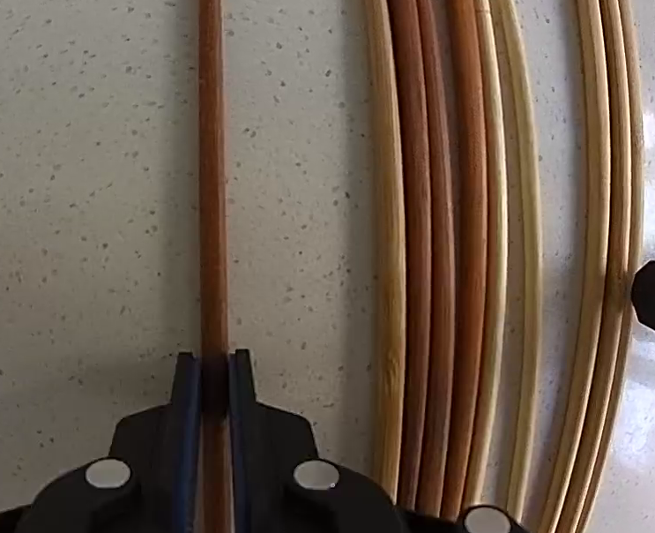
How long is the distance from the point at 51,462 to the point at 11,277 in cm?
4.9

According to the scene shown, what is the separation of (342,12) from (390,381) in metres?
0.093

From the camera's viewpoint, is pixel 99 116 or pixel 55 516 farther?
pixel 99 116

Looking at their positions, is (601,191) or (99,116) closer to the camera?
(99,116)

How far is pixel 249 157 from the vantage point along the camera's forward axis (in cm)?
12.5

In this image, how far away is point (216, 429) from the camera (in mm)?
124

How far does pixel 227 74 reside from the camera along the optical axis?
0.122 meters

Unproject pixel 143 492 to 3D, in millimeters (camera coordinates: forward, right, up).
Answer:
(73, -26, -34)

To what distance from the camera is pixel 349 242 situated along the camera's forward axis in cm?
13.2

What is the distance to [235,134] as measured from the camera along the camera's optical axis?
124 mm

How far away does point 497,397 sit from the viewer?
14.5cm

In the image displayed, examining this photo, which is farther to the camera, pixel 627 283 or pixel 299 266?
pixel 627 283

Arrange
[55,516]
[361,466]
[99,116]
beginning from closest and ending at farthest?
1. [55,516]
2. [99,116]
3. [361,466]

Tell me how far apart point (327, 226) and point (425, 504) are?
0.080m

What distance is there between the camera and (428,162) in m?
0.131

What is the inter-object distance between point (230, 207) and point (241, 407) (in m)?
0.050

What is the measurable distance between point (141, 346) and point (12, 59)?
0.258ft

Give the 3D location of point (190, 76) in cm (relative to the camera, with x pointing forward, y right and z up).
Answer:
(12.0, -3.1, 4.5)

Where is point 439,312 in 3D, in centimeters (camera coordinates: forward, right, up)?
(13.5, 2.8, -1.2)

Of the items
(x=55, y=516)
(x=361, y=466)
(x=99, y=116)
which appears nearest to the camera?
(x=55, y=516)

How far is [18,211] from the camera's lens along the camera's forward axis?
11.3 cm

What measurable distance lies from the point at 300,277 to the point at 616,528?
15.6cm

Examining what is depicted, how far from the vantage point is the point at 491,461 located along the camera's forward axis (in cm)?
14.7
